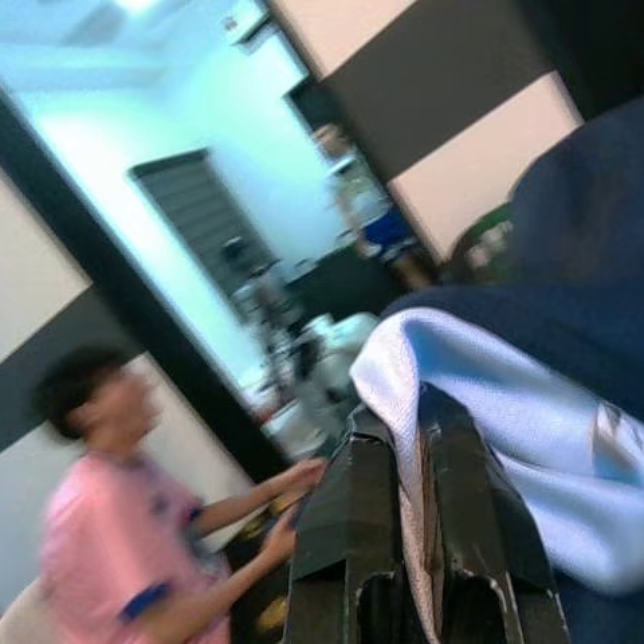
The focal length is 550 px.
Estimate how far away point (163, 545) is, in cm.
97.9
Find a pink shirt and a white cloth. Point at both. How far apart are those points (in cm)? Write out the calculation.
Pink shirt: at (117, 553), depth ≈ 91.0 cm
White cloth: at (629, 506), depth ≈ 9.2 cm
Difference in the image plane ≈ 57.4 cm
Depth difference = 91.0 - 9.2 = 81.8 cm
Straight-line distance = √(difference in the image plane² + depth difference²) = √(57.4² + 81.8²) = 99.9 cm
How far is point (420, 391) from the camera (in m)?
0.091
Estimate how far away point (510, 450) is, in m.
0.100
